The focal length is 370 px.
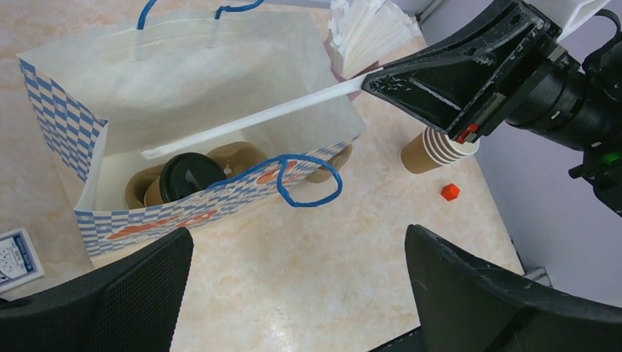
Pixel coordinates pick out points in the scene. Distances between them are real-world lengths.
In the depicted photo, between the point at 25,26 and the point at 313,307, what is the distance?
61.7 cm

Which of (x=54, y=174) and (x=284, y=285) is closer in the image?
(x=54, y=174)

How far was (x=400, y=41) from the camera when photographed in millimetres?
592

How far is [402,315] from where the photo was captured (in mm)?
661

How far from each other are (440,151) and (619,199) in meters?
0.38

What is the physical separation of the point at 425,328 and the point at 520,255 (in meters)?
0.94

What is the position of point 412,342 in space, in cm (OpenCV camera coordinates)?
(18.0, 29.5, 64.7)

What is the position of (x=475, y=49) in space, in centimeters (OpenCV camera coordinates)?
(11.8, -9.1, 27.0)

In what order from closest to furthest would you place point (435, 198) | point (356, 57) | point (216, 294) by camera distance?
point (216, 294)
point (356, 57)
point (435, 198)

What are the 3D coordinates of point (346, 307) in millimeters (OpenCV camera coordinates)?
(59, 222, 617)

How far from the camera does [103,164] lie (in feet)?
1.70

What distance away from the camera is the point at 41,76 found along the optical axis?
267mm

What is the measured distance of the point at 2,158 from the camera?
1.524 ft

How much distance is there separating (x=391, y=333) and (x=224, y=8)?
567 millimetres

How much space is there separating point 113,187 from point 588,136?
1.807 feet

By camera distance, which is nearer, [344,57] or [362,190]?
[344,57]

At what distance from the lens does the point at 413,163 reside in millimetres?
759

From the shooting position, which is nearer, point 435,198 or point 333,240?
point 333,240

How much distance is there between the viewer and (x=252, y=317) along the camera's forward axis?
1.776 feet

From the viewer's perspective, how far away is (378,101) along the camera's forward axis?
2.717ft

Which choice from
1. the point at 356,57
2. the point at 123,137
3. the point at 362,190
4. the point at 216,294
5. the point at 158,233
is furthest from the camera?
the point at 362,190

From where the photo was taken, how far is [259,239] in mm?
589

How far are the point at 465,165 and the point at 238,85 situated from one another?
0.62 m
